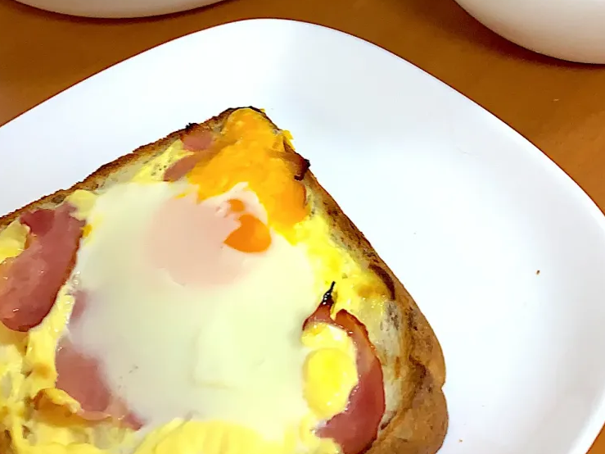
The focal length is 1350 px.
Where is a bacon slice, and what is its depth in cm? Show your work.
Pixel: (363, 391)
Opposite edges: (331, 288), (363, 451)
Apparent size = √((363 − 331)² + (451 − 288)²) = 166 px
Actual size ≈ 4.1 cm
Distance from the camera = focal length × actual size / apparent size = 1350 × 4.1 / 166 = 33.3 cm
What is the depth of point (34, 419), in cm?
33.3
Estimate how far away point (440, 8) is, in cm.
45.4
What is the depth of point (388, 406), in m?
0.342
